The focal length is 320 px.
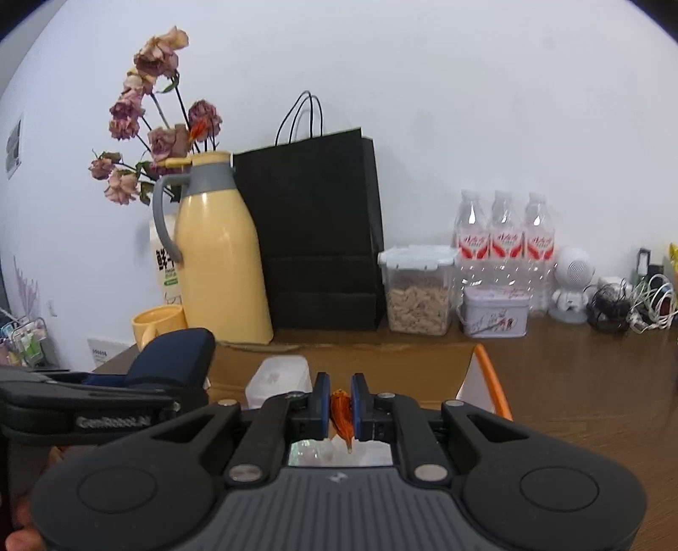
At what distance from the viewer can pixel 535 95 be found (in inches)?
16.23

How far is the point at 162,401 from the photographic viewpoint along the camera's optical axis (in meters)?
0.133

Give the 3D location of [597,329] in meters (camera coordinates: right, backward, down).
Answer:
(0.459, -0.422, 0.043)

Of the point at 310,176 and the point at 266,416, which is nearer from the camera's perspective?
the point at 266,416

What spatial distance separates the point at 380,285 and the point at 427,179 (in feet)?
0.725

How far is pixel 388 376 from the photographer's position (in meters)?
0.322

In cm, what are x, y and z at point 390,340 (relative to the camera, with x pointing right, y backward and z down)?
(7.9, -49.0, 5.5)

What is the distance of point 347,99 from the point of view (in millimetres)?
521

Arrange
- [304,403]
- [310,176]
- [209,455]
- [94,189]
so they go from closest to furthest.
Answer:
1. [209,455]
2. [304,403]
3. [310,176]
4. [94,189]

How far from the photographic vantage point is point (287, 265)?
1.798ft

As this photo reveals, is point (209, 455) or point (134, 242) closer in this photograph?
point (209, 455)

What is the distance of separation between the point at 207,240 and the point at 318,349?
0.768 feet

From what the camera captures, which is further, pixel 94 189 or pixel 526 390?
pixel 94 189

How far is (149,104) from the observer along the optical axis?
625mm

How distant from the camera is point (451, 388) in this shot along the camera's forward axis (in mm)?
312

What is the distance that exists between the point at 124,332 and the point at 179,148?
779 millimetres

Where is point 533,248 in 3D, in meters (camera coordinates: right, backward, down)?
(0.337, -0.470, -0.100)

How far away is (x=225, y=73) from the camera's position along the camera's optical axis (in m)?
0.556

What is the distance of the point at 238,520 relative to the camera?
0.136ft

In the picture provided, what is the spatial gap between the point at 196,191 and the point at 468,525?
0.482 meters

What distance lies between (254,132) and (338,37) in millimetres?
278

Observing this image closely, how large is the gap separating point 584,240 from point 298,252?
1.839ft

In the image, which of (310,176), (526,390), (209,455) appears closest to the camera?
(209,455)
